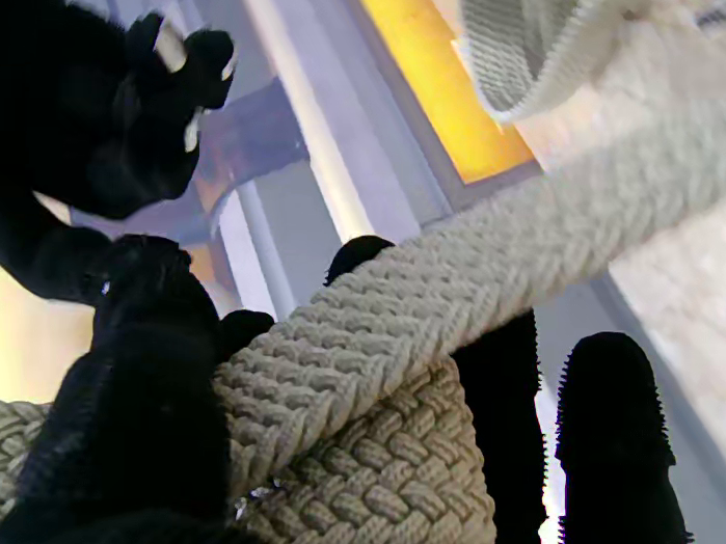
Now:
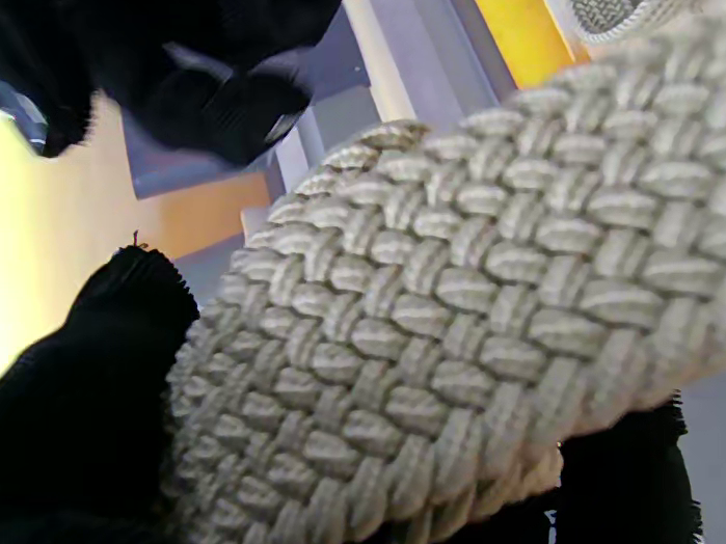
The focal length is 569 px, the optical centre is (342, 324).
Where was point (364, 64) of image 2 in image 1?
[304, 141]
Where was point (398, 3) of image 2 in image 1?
[335, 83]
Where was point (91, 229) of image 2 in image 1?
[34, 309]
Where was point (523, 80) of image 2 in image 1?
[456, 151]
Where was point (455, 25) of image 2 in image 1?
[389, 102]
